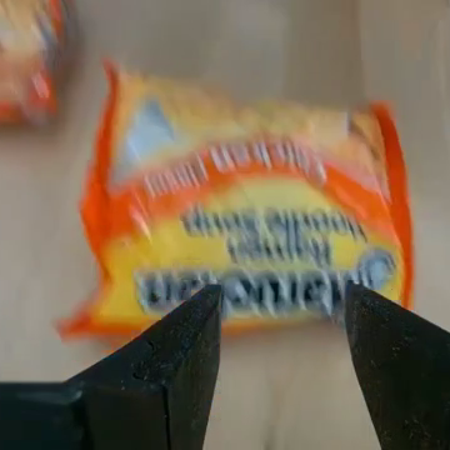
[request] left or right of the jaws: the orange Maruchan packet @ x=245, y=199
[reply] Left, that's it.
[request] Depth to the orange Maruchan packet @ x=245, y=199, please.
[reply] It's about 5.8 inches away.
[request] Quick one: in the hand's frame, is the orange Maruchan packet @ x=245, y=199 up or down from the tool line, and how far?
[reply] Estimate: 0.6 inches up.
